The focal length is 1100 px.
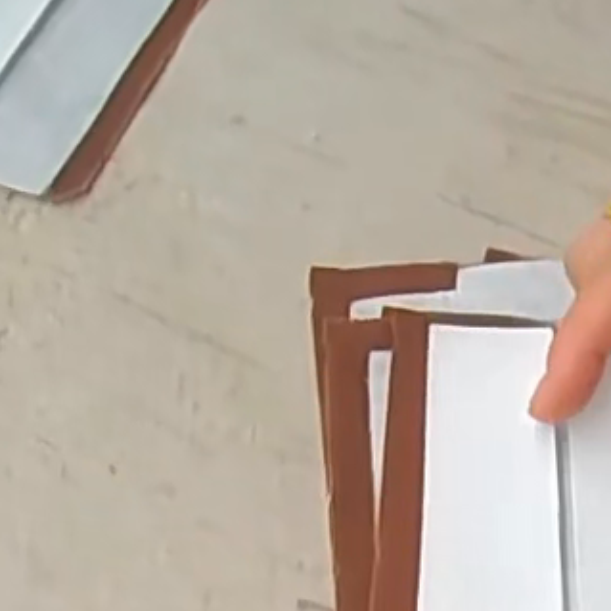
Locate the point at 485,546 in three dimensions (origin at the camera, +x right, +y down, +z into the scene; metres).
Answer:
(0.041, 0.055, 0.261)

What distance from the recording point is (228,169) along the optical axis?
341mm

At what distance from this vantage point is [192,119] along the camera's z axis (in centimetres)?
35.0

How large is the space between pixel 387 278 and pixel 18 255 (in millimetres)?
109

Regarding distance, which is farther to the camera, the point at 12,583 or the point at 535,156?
the point at 535,156

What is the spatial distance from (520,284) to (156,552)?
0.405 feet

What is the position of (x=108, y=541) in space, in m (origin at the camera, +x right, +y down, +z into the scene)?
(-0.050, 0.059, 0.278)

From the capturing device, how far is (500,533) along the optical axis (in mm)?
262

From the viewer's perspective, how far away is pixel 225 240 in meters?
0.33

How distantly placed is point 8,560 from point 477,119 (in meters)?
0.19

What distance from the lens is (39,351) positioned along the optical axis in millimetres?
305

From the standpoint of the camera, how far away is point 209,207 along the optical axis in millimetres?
333

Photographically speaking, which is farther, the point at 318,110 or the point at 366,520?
the point at 318,110

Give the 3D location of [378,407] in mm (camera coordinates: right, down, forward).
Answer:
(18, 26, 289)

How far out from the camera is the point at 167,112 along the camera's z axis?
1.149ft

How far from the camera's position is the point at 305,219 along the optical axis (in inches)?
13.02

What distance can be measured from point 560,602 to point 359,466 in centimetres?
5.7

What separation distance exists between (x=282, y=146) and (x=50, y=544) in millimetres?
141

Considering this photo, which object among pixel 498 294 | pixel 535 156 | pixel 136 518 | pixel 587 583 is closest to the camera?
pixel 587 583

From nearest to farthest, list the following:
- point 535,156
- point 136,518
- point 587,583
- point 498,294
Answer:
point 587,583
point 136,518
point 498,294
point 535,156

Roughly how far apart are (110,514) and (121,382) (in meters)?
0.04

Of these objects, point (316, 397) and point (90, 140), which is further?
point (90, 140)

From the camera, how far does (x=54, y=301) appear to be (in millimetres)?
314
